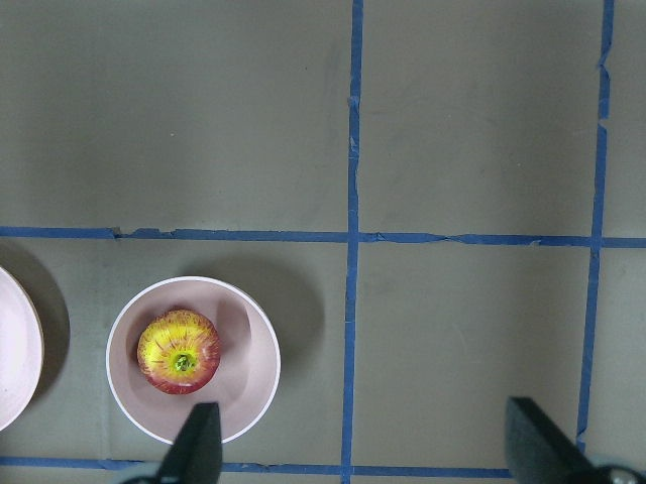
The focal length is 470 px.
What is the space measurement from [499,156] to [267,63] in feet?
0.784

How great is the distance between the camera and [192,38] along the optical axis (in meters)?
0.443

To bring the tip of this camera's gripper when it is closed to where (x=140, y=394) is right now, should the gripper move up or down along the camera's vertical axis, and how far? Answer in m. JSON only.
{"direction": "down", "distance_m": 0.082}

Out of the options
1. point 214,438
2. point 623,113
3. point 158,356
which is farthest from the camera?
point 623,113

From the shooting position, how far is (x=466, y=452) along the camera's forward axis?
0.474 m

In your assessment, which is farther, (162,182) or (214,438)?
(162,182)

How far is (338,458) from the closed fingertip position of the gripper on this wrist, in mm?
357

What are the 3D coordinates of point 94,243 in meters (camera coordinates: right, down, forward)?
(-0.232, 0.005, 0.461)

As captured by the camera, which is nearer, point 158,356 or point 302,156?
point 158,356

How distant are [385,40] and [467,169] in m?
0.146

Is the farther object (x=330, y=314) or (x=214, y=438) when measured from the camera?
(x=330, y=314)

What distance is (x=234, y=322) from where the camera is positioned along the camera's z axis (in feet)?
1.517

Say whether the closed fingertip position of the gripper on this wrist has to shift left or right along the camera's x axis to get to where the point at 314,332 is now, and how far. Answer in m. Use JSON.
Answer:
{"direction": "left", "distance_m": 0.025}

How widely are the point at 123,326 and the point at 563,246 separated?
1.369 feet

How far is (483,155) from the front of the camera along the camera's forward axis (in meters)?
0.449

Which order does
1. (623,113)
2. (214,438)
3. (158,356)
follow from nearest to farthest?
(214,438) → (158,356) → (623,113)

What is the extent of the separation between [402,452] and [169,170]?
0.366 m

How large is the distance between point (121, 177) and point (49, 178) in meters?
0.071

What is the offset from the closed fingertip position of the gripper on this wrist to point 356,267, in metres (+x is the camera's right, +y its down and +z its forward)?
(0.017, -0.032, 0.300)

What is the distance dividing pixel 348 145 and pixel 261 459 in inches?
12.97

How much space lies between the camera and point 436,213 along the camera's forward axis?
17.89 inches

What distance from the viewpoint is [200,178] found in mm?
454

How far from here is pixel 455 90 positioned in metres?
0.445

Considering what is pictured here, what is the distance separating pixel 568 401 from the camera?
0.468 metres

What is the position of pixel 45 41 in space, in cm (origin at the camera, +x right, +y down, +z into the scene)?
(-27.2, -18.9, 44.5)

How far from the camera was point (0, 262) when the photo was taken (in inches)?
18.21

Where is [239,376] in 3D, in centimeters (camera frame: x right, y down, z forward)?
(-9.0, 13.9, 46.9)
